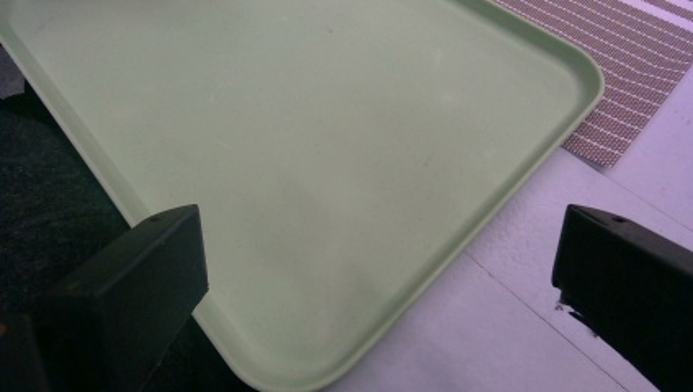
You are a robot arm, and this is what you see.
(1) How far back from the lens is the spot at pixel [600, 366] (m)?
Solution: 0.154
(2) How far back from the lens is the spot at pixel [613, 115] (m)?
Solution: 0.215
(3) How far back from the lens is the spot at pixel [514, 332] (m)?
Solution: 0.161
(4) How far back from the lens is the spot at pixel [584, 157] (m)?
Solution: 0.203
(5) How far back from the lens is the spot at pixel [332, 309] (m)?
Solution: 0.166
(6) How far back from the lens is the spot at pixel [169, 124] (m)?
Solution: 0.219
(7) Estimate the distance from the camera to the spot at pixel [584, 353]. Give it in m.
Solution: 0.156
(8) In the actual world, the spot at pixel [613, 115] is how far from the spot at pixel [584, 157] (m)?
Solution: 0.040
